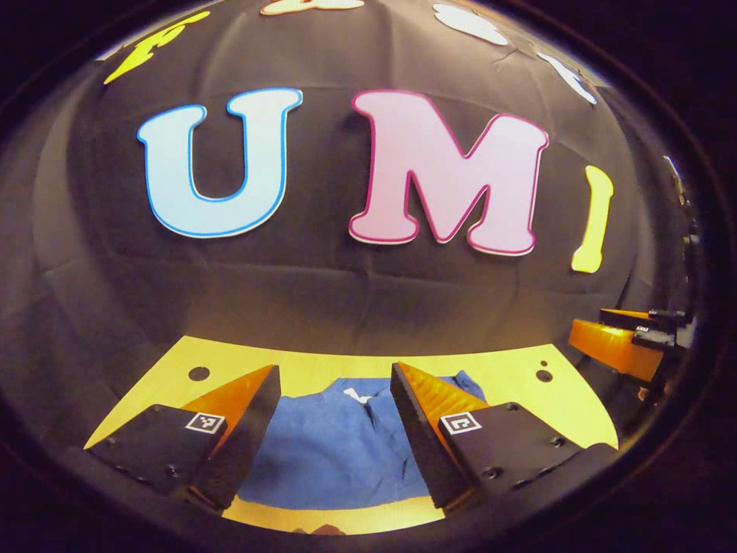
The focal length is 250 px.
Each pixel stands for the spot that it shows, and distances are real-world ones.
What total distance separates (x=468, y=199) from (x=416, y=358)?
1.311 ft

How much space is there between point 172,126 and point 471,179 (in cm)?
48.4

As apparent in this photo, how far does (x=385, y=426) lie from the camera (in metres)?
0.342

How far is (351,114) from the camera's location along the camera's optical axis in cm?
26.9

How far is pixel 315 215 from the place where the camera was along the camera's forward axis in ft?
1.126

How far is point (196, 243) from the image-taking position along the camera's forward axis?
34.7 centimetres

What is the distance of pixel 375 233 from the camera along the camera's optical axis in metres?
0.361

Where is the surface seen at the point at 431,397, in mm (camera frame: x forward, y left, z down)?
(102, -32, 64)

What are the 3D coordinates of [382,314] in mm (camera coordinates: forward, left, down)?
(449, -27, 79)

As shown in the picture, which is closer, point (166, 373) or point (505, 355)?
point (166, 373)

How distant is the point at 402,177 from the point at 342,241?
0.461 feet

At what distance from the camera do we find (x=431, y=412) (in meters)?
0.088

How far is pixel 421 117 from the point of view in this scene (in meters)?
0.271

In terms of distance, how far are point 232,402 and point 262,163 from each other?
0.331 m

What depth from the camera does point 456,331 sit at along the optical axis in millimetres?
488

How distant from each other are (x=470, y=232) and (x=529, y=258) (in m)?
0.156

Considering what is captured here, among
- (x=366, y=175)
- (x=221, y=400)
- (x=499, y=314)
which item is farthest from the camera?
(x=499, y=314)

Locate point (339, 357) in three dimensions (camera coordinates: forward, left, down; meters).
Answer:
(0.519, 0.061, 0.206)

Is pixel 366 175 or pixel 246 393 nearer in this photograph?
pixel 246 393

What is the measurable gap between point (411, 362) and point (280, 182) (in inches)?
18.87

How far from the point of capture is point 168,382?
0.368 metres

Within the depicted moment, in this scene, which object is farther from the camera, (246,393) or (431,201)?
(431,201)

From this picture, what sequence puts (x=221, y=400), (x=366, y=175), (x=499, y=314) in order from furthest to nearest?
(x=499, y=314), (x=366, y=175), (x=221, y=400)
